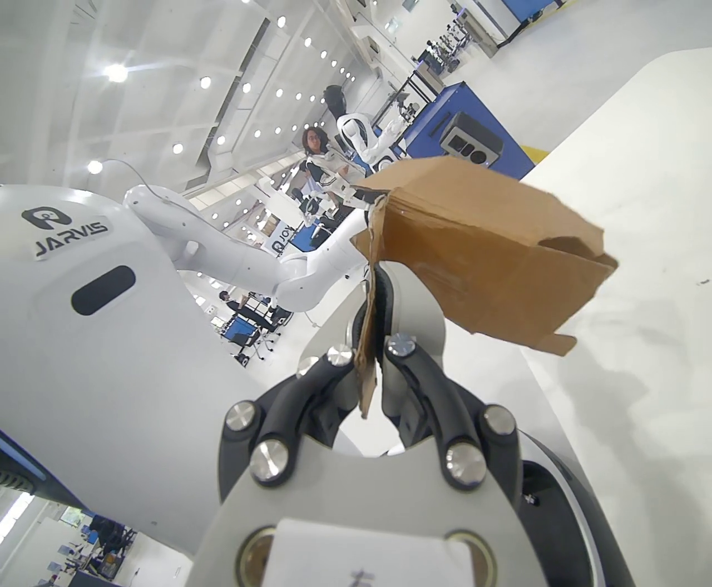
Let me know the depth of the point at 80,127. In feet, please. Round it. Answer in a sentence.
In this image, the depth of the point at 80,127 is roughly 10 feet.
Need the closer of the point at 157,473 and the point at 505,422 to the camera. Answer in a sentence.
Depth-wise, of the point at 157,473 and the point at 505,422, the nearer is the point at 505,422.
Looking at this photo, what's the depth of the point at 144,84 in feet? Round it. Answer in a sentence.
The distance from the camera to the point at 144,84 is 12 feet.
